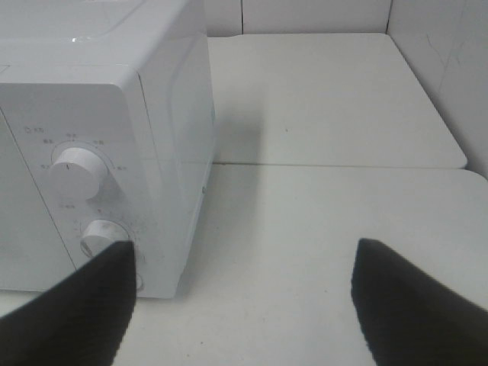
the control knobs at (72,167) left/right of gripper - Left.
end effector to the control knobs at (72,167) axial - 0.158 metres.
